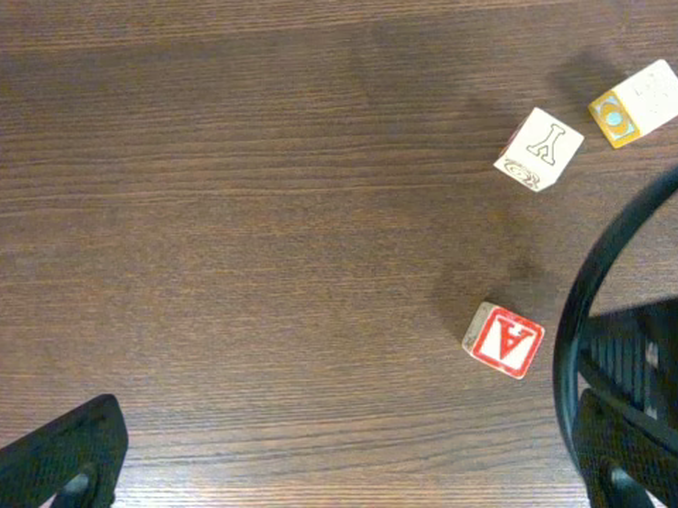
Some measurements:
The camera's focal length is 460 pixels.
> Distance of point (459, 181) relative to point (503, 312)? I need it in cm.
8.4 cm
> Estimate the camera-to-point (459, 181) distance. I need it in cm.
27.3 cm
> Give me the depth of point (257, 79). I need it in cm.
28.8 cm
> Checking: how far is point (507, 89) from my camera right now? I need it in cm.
27.3 cm
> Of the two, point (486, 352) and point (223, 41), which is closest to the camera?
point (486, 352)
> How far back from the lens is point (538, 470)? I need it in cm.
26.1 cm
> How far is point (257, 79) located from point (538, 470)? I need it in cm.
29.0 cm
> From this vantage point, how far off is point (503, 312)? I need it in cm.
23.7 cm
